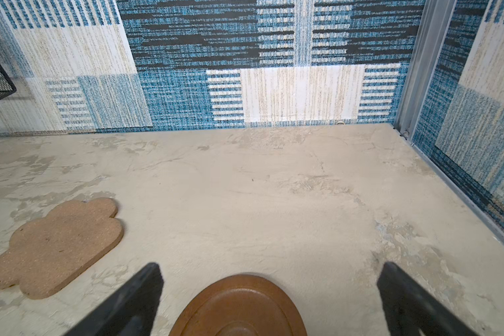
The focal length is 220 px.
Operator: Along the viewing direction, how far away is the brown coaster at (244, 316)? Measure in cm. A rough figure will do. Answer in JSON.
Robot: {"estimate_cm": 18}
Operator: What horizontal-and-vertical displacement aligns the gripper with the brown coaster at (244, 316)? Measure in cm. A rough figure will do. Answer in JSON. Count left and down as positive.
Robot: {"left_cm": 2, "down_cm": 11}
